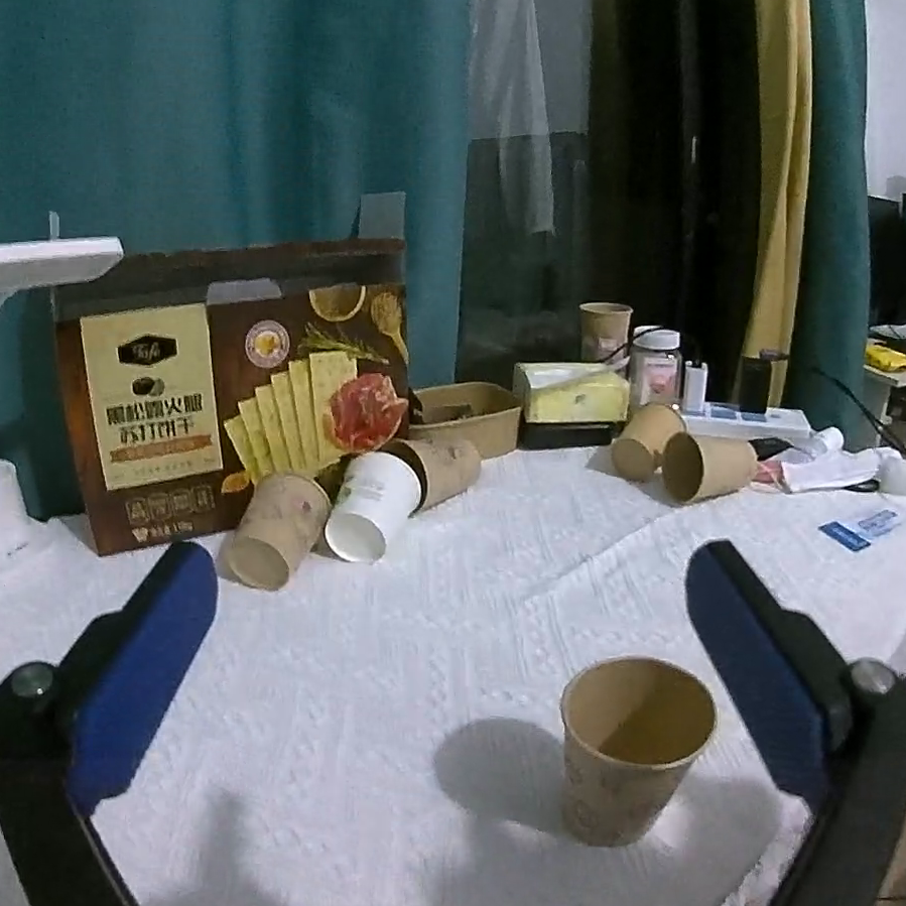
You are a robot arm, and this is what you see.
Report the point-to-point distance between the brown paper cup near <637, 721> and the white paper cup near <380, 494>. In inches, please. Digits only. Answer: 11.7
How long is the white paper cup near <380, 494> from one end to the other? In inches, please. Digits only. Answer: 3.9
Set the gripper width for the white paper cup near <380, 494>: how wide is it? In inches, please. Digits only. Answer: 2.3
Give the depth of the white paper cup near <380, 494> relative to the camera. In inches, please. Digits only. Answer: 20.2
